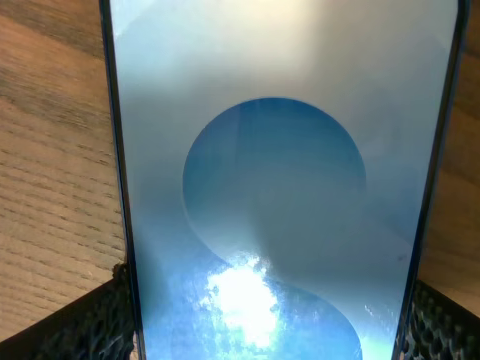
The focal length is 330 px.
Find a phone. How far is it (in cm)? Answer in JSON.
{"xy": [281, 96], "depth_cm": 7.1}
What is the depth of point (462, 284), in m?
0.09
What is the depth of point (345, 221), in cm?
7.9
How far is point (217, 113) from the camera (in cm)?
7.2
